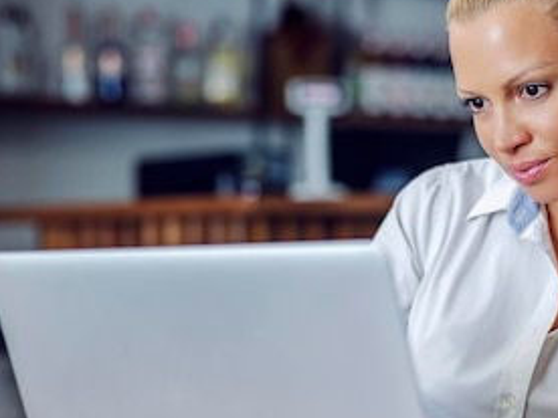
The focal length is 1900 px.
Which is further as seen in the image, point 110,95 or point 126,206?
point 110,95

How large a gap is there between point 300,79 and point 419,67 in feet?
1.90

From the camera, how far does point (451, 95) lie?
6935mm

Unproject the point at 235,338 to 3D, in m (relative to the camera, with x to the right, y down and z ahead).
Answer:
(-0.03, 0.09, 1.34)

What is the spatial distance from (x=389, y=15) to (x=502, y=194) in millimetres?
5046

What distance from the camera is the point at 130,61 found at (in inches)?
243

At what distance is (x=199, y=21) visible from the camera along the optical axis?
6445 mm

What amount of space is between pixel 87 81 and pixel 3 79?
0.31 meters

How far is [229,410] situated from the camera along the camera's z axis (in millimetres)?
1371

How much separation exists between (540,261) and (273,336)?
73 centimetres

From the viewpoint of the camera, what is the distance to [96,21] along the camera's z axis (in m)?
6.21

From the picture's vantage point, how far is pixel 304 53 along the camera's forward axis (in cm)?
651

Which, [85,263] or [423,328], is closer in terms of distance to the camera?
[85,263]

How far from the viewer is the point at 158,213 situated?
4348mm

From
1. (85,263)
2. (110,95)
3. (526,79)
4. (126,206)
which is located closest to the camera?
(85,263)

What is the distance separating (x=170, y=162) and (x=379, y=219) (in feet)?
2.76

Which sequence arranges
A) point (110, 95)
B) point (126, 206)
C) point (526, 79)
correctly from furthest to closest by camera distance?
point (110, 95)
point (126, 206)
point (526, 79)

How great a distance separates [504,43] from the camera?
1881mm

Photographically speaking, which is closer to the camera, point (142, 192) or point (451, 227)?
point (451, 227)

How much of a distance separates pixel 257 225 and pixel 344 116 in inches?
95.0

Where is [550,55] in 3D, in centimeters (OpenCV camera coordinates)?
(27, -15, 189)

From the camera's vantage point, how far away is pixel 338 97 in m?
4.71

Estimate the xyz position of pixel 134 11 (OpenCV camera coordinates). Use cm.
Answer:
(-48, -65, 631)
